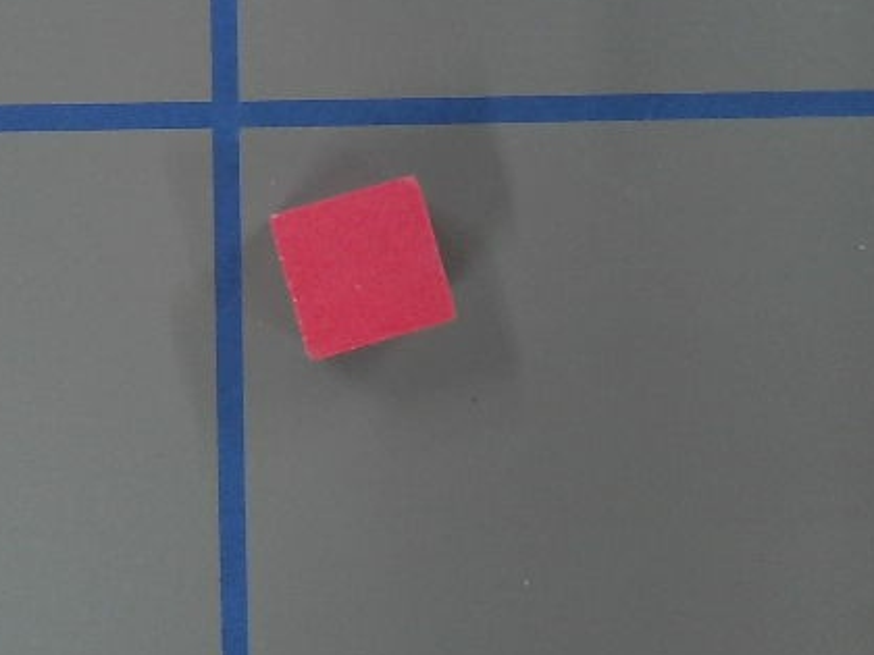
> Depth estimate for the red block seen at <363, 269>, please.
12.1 inches.
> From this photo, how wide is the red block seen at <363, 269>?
2.0 inches.
